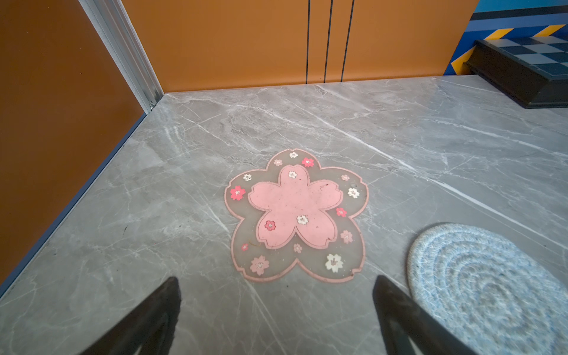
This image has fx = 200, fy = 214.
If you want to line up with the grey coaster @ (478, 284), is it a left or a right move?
The grey coaster @ (478, 284)? right.
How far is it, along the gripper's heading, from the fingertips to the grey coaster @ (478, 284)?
Approximately 1.4 in.
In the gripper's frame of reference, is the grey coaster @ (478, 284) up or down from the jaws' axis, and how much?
Move the gripper 1.9 in down.
